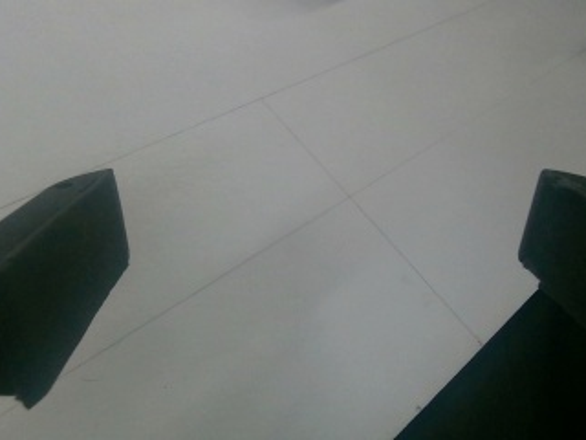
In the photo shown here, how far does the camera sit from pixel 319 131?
0.859ft

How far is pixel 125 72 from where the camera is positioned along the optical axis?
10.30 inches

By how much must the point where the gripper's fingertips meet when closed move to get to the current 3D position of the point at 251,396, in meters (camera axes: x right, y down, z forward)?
(-0.025, 0.083, 0.069)

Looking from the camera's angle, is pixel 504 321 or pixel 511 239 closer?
pixel 504 321

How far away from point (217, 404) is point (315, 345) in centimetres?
5.2

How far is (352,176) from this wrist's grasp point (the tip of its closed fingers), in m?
0.145

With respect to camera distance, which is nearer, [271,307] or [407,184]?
[271,307]

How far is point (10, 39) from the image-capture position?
26.0cm

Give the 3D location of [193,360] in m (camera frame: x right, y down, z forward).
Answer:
(-0.045, 0.064, 0.181)

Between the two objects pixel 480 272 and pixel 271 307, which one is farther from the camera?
pixel 480 272

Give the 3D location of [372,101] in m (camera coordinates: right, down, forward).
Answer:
(0.057, -0.085, 0.284)

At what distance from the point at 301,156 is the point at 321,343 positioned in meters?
0.115

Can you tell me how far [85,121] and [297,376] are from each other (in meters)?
0.190

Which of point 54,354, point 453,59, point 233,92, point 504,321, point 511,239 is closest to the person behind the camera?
point 54,354

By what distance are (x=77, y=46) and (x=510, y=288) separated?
12.33 inches

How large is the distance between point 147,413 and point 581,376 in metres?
0.217

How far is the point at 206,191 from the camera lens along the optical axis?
0.743 feet

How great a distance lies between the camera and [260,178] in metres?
0.236

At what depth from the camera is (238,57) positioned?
0.285 metres

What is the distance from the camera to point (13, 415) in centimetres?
16.1

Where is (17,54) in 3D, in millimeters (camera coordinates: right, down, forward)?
(-177, -106, 255)

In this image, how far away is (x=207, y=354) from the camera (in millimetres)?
183

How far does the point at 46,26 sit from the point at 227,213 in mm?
191

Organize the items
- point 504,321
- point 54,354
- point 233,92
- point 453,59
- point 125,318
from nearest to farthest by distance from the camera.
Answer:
point 54,354
point 125,318
point 504,321
point 233,92
point 453,59

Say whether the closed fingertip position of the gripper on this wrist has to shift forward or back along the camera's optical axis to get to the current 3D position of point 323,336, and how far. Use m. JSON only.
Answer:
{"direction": "forward", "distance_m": 0.088}

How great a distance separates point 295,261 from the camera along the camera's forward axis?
0.700ft

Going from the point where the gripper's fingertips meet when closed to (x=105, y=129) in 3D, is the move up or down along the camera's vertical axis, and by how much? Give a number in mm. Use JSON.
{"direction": "up", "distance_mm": 49}
